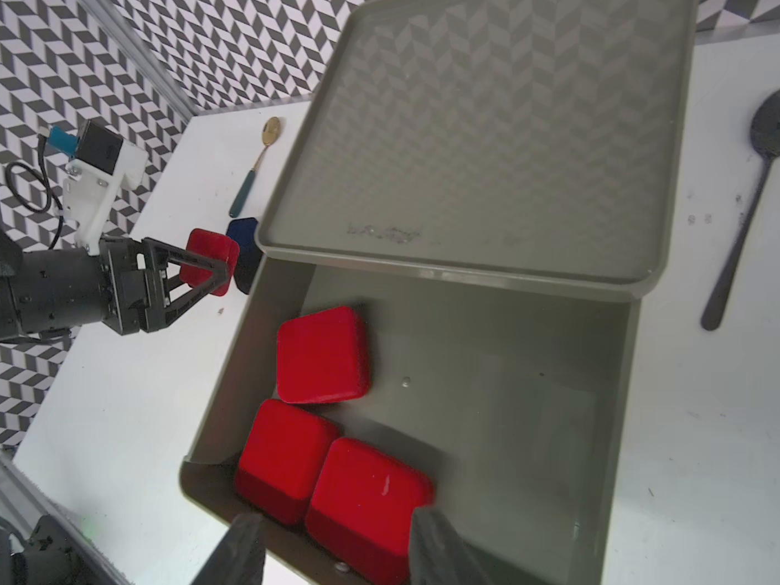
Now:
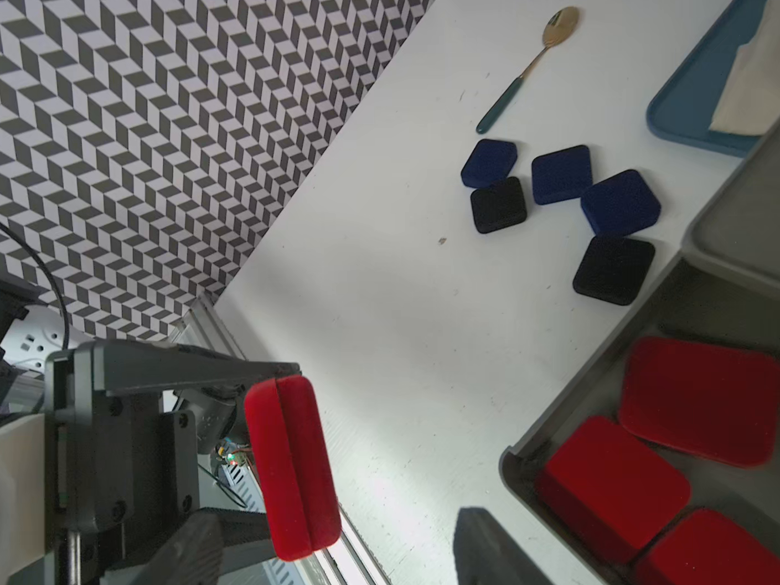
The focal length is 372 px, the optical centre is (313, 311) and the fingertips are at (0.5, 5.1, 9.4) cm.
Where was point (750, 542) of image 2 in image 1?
[365, 451]
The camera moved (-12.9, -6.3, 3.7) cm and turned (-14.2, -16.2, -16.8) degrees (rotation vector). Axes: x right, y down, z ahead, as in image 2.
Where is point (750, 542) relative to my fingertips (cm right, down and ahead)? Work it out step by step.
Match in image 1: (365, 451)
Lens distortion: small
Without the rotation = (365, 451) rotated by (14.2, 16.2, 16.8) degrees = (440, 384)
Disparity in x = 440 - 750 = -310 px
Pixels from centre = 440 - 313 = 127 px
Depth = (focal length * move right - pixels from centre * move ahead) / disparity = (372 * (-12.9) - 127 * 3.7) / (-310) = (-4798.8 - 469.9) / (-310) = -5268.7 / (-310) = 17.0 cm
Right of the camera ≈ 20.2 cm
Down from the camera ≈ 10.0 cm
Offset = (right, down, depth) - fingertips = (20.2, 10.0, 17.0) - (0.5, 5.1, 9.4) = (19.7, 4.9, 7.6) cm
Between the fingers? no
